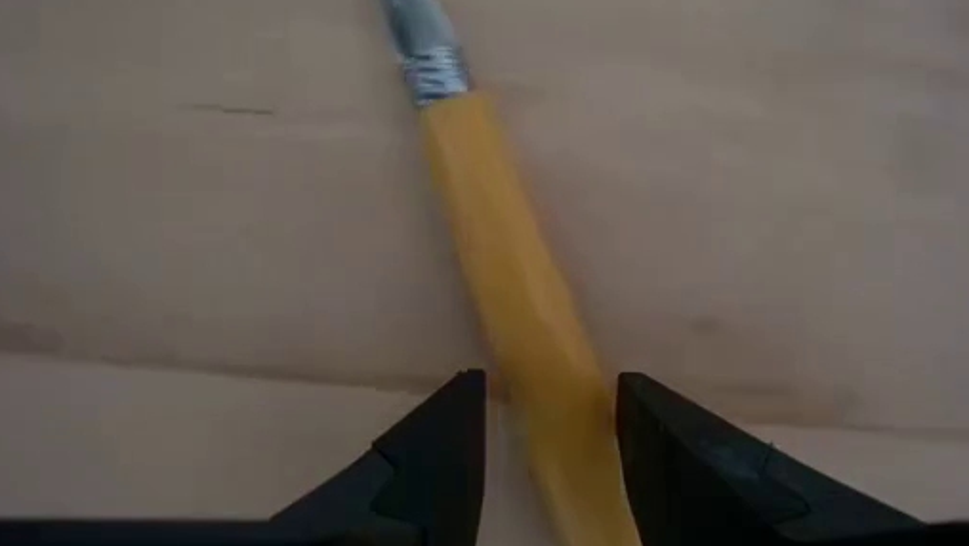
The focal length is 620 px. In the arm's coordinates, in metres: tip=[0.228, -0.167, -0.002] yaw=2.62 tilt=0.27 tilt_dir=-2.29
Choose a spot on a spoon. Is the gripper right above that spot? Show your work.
Spoon: pixel (508, 273)
Where the gripper would land: (558, 402)
Gap right in the picture ≈ -0.009 m
Gap up in the picture ≈ 0.024 m
Picture right, in the arm's axes = (cos(yaw), sin(yaw)) = (cos(2.62), sin(2.62)) = (-0.867, 0.498)
Picture up, in the arm's axes = (-sin(yaw), cos(yaw)) = (-0.498, -0.867)
Move = gap right × picture right + gap up × picture up = -0.009 × (-0.867, 0.498) + 0.024 × (-0.498, -0.867) = (-0.004, -0.025) m
New position = tip + move = (0.228, -0.167) + (-0.004, -0.025) = (0.224, -0.192) m
Length of the move = √((-0.004)² + (-0.025)²) = 0.025 m
Lined up (within 0.02 m)? 0.025 ≥ 0.02, so no
